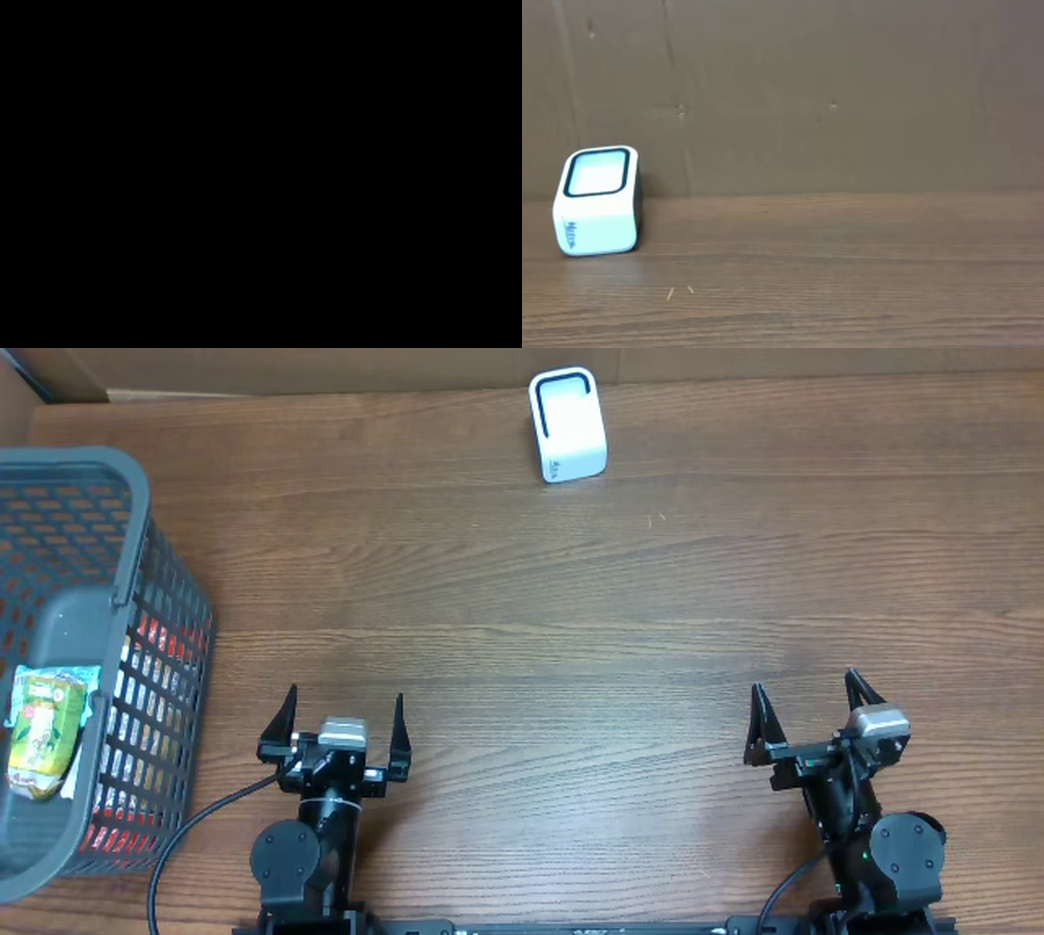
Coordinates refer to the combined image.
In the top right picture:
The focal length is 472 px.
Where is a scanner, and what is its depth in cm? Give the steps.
Location: (599, 201)
Endpoints: (554, 203), (640, 198)
Size in pixels = √((640 - 554)² + (203 - 198)²) = 86 px
Real size ≈ 9.4 cm
Depth = focal length · real size / size in pixels = 472 · 9.4 / 86 = 51.6 cm
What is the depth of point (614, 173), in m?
0.547
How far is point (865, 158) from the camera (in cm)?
59.5
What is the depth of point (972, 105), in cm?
54.5
